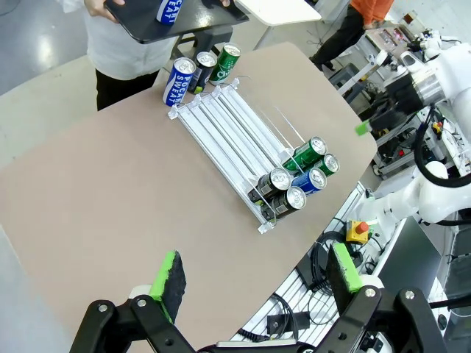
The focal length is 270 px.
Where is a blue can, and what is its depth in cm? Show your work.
Location: (313, 180)
Edge pixels: (304, 172), (316, 192)
Apparent span = sqrt((316 - 304)^2 + (192 - 172)^2) = 23 px
Physical span ≈ 5.2 cm
Distance = focal length * physical span / apparent span = 270 * 5.2 / 23 = 61.0 cm
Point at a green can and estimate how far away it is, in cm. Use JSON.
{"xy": [329, 165], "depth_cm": 61.4}
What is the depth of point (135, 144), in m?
0.58
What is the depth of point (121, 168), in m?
0.55
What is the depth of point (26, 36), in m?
1.40
